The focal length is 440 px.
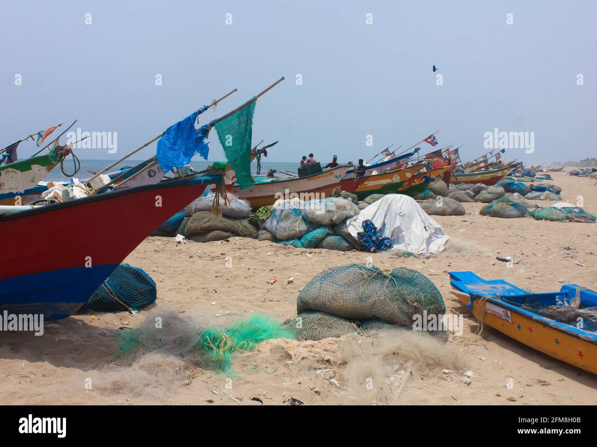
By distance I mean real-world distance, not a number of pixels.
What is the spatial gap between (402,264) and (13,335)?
222 inches

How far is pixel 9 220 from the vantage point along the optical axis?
159 inches

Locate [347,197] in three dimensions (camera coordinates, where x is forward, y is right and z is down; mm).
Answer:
(13387, 1493, -811)

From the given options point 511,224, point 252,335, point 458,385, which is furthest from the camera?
point 511,224

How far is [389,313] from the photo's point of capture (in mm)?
4314

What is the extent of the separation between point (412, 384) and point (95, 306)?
11.8 ft

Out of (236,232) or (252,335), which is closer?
(252,335)

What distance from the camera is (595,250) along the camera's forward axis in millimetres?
8570

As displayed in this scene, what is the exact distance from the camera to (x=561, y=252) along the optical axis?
329 inches

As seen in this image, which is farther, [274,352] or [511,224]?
[511,224]

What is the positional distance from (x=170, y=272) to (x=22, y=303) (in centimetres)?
279

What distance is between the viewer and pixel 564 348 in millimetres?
3810

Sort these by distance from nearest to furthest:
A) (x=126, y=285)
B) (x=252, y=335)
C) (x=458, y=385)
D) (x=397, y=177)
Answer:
(x=458, y=385) < (x=252, y=335) < (x=126, y=285) < (x=397, y=177)

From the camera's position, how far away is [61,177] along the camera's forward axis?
29.0m

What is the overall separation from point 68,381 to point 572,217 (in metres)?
13.2

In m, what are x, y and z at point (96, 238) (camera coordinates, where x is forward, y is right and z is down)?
(4.18, -1.94, 0.15)

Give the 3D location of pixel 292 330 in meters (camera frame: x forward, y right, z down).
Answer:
(4.52, -0.06, 1.11)

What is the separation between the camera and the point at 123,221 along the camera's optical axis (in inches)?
164

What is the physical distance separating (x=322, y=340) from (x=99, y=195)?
248 centimetres

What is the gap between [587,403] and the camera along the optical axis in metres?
3.38

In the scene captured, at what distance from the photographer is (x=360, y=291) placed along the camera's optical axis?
4.36 m

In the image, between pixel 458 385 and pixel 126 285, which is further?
pixel 126 285
